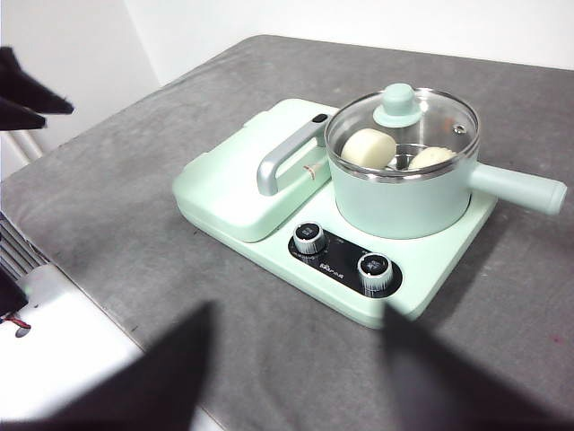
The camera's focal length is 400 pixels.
**Question:** Along the viewing direction, how far away is the smooth bun at (368, 146)?
**Answer:** 44.7 centimetres

**Question:** Kindly provide the distance between the smooth bun at (368, 146) and the spot at (92, 301).
**Answer:** 40.1 centimetres

**Question:** depth of the spot at (92, 301)
**Answer:** 53.1 centimetres

**Question:** Which is closest to the camera between the spot at (307, 259) and the spot at (138, 347)?
**Answer:** the spot at (138, 347)

**Question:** So how far is the spot at (307, 259) from the spot at (138, 347)?
**Answer:** 33.7 centimetres

**Question:** depth check: the spot at (297, 205) beyond the spot at (107, 143)?
**Answer:** no

**Question:** The spot at (213, 70) and the spot at (330, 321): which one is nearer to the camera?
**Answer:** the spot at (330, 321)

**Question:** Can you estimate how far the spot at (330, 321) is from the spot at (107, 143)?
**Answer:** 63.0 centimetres

